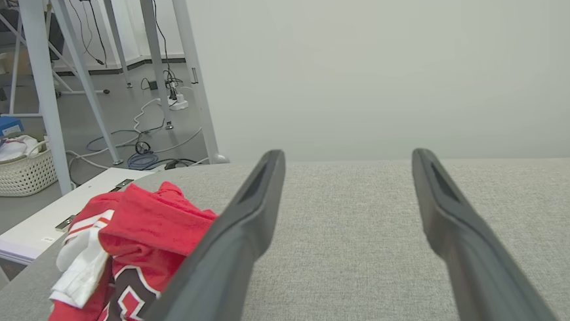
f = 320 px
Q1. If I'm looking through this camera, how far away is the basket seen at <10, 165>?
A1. 119.8 centimetres

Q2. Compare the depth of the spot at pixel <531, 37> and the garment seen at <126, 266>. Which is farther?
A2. The spot at pixel <531, 37>

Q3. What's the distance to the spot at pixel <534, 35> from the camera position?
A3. 52.7 centimetres

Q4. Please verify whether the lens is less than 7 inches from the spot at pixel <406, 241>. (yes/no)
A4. No

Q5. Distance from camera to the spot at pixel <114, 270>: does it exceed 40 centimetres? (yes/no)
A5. No

